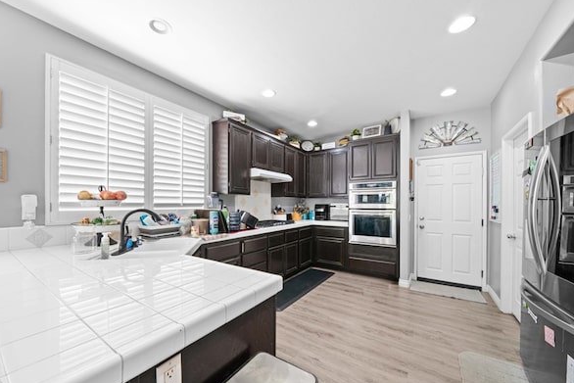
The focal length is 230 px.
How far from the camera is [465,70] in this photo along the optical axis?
8.41 feet

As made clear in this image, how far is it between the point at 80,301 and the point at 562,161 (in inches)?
92.6

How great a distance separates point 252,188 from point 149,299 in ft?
10.4

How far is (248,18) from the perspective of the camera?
5.92 feet

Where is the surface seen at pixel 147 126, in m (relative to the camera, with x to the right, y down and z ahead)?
(-1.52, -0.69, 2.45)

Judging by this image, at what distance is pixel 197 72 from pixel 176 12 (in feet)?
2.69

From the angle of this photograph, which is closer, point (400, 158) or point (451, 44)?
point (451, 44)

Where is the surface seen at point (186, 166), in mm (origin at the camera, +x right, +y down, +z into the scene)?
(-1270, -313, 2853)

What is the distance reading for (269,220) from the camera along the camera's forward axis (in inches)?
166

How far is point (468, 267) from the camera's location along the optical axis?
3.56 meters

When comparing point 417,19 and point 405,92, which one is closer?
point 417,19

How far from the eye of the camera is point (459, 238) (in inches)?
143

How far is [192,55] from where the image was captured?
7.34ft

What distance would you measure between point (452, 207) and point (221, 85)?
3.79m

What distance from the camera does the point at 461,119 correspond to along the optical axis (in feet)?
12.2

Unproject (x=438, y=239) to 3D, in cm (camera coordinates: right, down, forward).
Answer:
(241, 78, 380)

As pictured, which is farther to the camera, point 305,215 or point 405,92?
point 305,215

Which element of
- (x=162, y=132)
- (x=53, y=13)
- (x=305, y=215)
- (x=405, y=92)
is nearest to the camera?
(x=53, y=13)

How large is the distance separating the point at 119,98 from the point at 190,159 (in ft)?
3.08

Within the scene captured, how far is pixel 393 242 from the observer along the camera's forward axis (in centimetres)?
371

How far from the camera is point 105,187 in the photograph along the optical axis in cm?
208

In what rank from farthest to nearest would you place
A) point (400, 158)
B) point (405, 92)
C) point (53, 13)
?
point (400, 158)
point (405, 92)
point (53, 13)

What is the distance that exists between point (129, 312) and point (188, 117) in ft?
8.80
